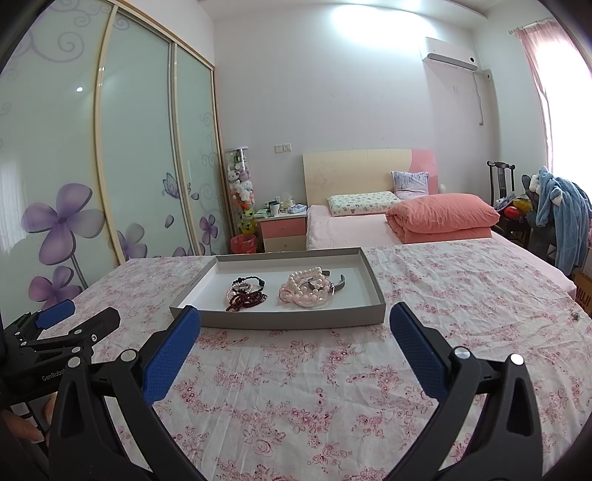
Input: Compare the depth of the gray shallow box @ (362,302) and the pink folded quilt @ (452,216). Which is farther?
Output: The pink folded quilt.
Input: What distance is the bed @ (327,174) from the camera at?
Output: About 224.2 cm.
